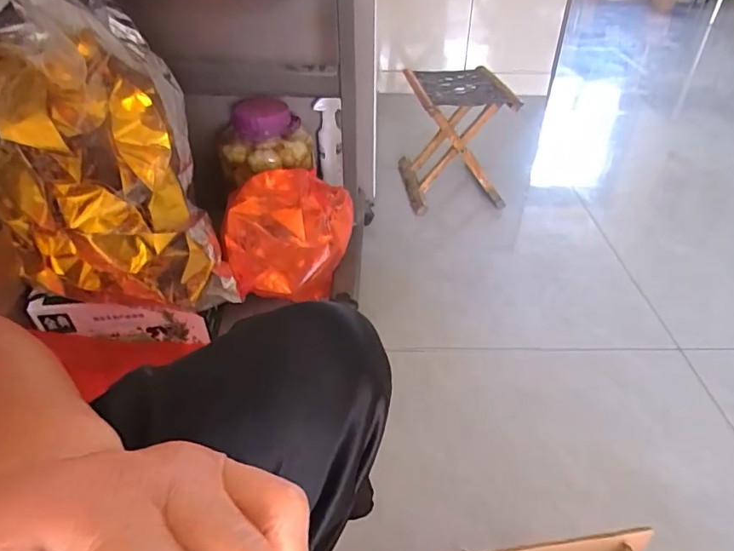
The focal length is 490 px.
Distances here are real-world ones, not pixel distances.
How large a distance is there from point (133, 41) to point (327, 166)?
56.8 centimetres

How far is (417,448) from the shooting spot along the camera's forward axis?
2.591ft

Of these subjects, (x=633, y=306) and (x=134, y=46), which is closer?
(x=134, y=46)

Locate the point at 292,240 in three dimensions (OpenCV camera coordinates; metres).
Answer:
(-0.132, -0.063, 0.884)

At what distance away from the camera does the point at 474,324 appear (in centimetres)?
104.2

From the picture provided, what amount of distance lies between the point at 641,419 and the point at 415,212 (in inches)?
29.61

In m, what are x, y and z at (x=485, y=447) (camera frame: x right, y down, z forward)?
(0.200, 0.287, 0.803)

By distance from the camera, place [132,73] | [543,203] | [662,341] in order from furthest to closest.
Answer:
[543,203] > [662,341] > [132,73]

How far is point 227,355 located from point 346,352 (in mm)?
85

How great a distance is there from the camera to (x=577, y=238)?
120.7cm

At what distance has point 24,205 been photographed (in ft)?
2.22

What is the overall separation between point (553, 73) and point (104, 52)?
6.643 feet

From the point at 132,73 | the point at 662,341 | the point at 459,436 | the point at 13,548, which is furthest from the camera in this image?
the point at 662,341

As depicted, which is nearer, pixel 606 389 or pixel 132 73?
pixel 132 73

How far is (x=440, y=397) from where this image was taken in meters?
0.87

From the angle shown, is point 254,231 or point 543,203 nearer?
point 254,231

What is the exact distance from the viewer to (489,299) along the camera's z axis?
42.89 inches

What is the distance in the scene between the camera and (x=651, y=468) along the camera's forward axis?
77.8 centimetres

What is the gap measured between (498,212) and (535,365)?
0.55 metres

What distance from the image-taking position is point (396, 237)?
132.7cm

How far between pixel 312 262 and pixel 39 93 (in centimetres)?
47.3

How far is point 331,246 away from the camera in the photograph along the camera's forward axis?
945 millimetres

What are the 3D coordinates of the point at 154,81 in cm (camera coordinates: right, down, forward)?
(-30.3, -27.9, 71.1)
